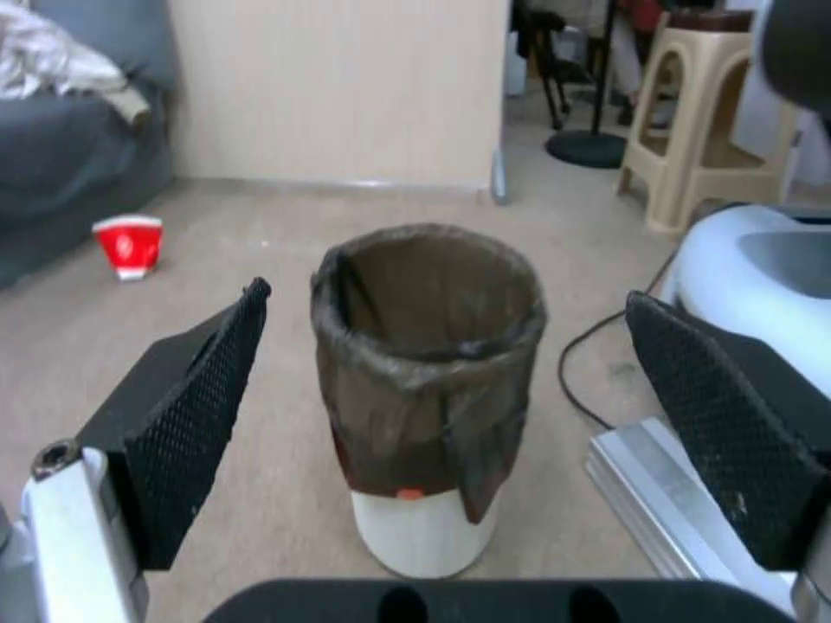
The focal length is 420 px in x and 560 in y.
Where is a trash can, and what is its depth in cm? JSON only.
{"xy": [428, 312], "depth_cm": 58.7}
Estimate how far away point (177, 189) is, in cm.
146.1
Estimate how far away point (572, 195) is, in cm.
145.7
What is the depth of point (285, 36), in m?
1.360
